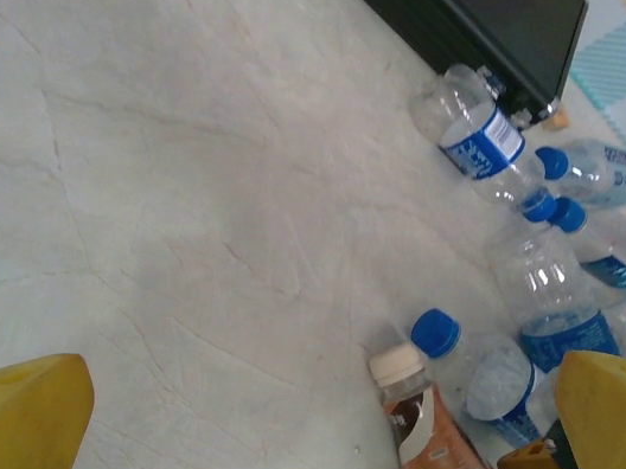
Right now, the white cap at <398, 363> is 0.231 meters from the gripper tips.
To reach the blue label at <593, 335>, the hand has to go right.
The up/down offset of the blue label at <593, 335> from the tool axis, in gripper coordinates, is 0.168 meters down.
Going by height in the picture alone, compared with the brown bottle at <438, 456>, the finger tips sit higher.
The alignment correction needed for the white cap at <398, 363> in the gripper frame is 0.052 meters right and 0.156 meters down.
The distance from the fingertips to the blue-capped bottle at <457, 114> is 0.317 meters.
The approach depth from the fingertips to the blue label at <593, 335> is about 0.199 meters.
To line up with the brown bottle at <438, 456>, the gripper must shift right.
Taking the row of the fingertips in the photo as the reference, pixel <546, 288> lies above it.
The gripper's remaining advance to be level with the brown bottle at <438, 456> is 0.116 meters.
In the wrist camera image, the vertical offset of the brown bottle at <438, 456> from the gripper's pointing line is 0.188 meters down.
